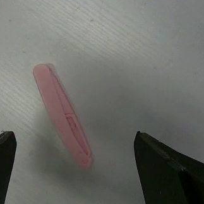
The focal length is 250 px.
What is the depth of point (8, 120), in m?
0.183
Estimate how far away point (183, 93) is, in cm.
16.7
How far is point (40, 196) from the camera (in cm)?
18.8
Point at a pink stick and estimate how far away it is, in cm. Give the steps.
Pixel: (63, 117)
Edges: (38, 64), (87, 168)
Apparent size = sqrt((87 - 38)**2 + (168 - 64)**2) = 115 px
Physical size ~ 8.2 cm
Distance = focal length * physical size / apparent size = 250 * 8.2 / 115 = 17.8 cm
